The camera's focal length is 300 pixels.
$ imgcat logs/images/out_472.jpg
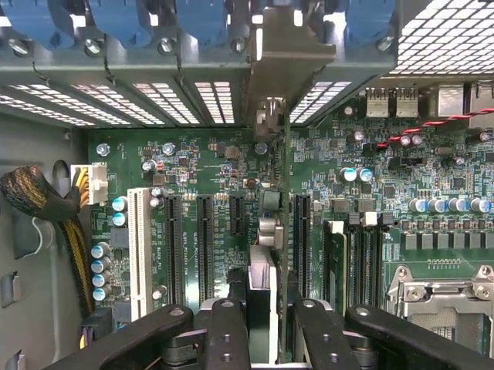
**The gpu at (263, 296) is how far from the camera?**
Measured from the camera, the gpu at (263, 296) is 12.3cm away.

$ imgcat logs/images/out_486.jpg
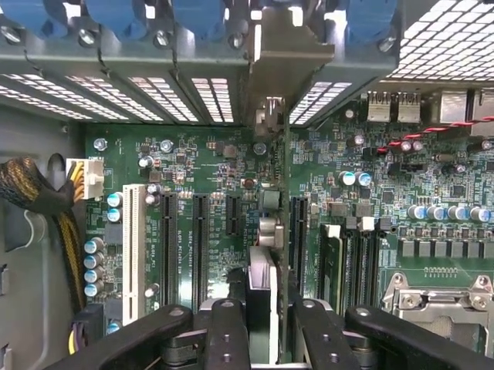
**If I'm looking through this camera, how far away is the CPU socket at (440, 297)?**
The distance from the camera to the CPU socket at (440, 297) is 19.4cm.

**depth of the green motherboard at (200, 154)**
The distance from the camera to the green motherboard at (200, 154) is 19.1cm.

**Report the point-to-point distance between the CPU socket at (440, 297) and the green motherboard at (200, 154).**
The green motherboard at (200, 154) lies at a distance from the CPU socket at (440, 297) of about 17.9cm.

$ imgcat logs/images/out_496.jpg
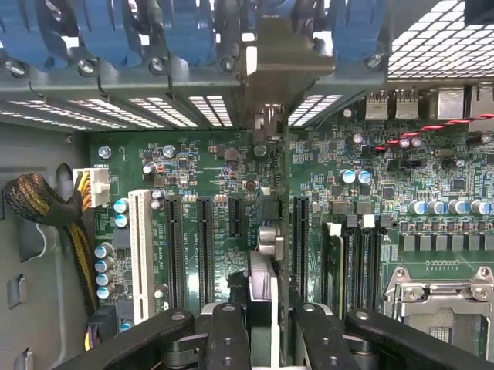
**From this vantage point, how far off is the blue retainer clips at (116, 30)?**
The scene depth at the blue retainer clips at (116, 30) is 7.1cm.

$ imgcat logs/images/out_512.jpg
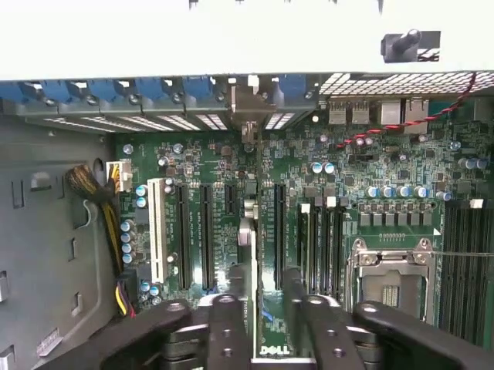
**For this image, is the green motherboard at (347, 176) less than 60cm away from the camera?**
yes

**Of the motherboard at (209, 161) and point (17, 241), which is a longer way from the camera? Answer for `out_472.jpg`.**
Comparing the motherboard at (209, 161) with point (17, 241), the object at greater depth is the motherboard at (209, 161).

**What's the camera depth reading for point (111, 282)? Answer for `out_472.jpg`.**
Looking through the camera, point (111, 282) is about 19.5cm away.

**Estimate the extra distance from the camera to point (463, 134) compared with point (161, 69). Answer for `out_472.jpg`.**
Along the optical axis, point (463, 134) is offset behind point (161, 69) by 10.8cm.

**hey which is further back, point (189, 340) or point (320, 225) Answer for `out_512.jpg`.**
Of point (189, 340) and point (320, 225), the camera is farther from point (320, 225).

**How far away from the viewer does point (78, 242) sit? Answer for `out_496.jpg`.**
Along the camera's viewing axis, point (78, 242) is 18.4cm out.

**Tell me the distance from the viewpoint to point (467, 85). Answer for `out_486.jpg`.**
The camera is separated from point (467, 85) by 15.9cm.

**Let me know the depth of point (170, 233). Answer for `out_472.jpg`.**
Point (170, 233) is at a depth of 19.1cm.

